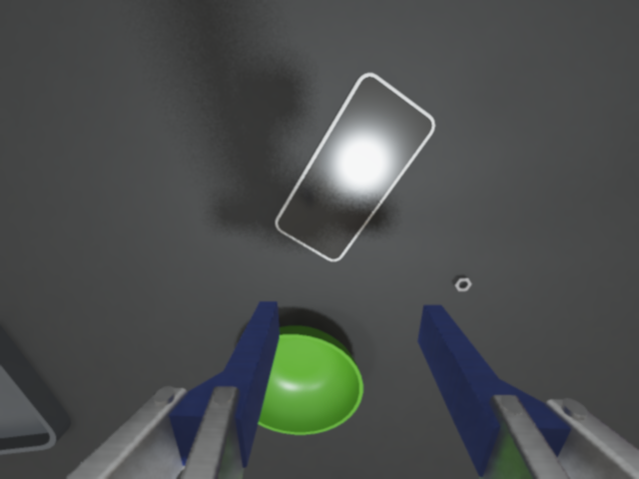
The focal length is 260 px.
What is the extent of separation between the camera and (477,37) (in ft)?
0.61

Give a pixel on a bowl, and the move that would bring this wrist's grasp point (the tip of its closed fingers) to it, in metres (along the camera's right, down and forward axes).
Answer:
[310,383], offset (-0.023, 0.126, 0.183)

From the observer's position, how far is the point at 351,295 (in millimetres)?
262

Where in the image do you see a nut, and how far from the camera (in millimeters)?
(463,285), 250 millimeters

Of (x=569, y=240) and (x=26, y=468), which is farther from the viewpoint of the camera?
(x=26, y=468)

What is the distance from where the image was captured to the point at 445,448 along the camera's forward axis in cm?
33.6

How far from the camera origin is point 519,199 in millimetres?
223

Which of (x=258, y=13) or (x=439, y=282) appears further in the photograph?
(x=439, y=282)

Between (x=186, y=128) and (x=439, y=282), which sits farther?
(x=439, y=282)

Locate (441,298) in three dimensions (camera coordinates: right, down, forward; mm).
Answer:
(120, 58, 259)

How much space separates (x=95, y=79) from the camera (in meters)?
0.20

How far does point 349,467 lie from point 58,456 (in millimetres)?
405

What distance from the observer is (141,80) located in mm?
201

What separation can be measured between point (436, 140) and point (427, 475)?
426 mm

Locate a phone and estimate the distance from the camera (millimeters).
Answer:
(354, 168), 211 millimeters

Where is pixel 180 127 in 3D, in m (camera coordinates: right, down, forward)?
(-0.112, -0.090, 0.212)

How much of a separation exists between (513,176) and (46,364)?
1.720ft

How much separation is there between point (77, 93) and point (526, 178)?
1.194ft

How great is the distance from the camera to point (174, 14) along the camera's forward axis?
18.6 centimetres

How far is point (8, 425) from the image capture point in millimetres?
344
